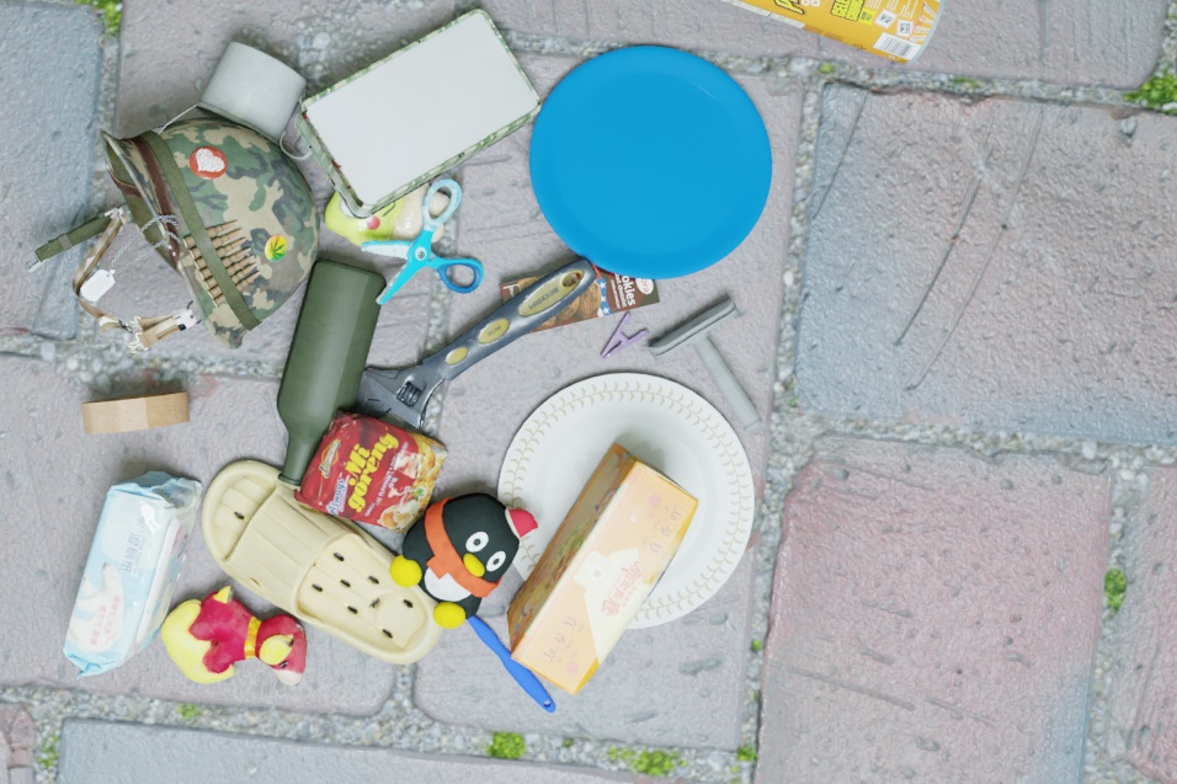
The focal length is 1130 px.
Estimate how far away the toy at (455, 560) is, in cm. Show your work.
Edges: (526, 510), (439, 626)
Real span ~ 13.1 cm
Apparent span = sqrt((526 - 439)**2 + (626 - 510)**2) = 145 px
Depth = focal length * real span / apparent span = 1130 * 13.1 / 145 = 102.1 cm
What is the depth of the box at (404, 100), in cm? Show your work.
Edges: (320, 167), (515, 56)
Real span ~ 20.3 cm
Apparent span = sqrt((515 - 320)**2 + (167 - 56)**2) = 224 px
Depth = focal length * real span / apparent span = 1130 * 20.3 / 224 = 102.4 cm
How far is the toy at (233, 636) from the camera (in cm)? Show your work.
Edges: (160, 636), (306, 636)
Real span ~ 13.6 cm
Apparent span = 306 - 160 = 146 px
Depth = focal length * real span / apparent span = 1130 * 13.6 / 146 = 105.3 cm
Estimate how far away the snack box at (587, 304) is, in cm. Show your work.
Edges: (502, 300), (658, 288)
Real span ~ 14.7 cm
Apparent span = sqrt((658 - 502)**2 + (300 - 288)**2) = 156 px
Depth = focal length * real span / apparent span = 1130 * 14.7 / 156 = 106.5 cm
